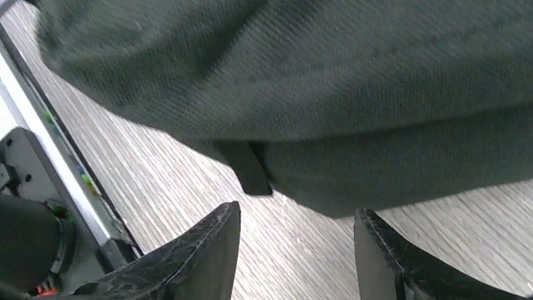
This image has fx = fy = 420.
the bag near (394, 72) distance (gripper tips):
73 millimetres
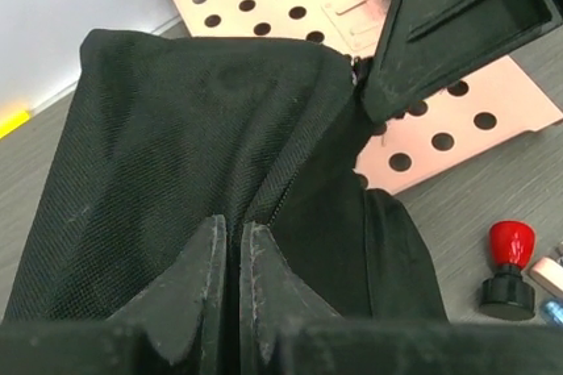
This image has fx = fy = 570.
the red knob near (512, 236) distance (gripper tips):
390 millimetres
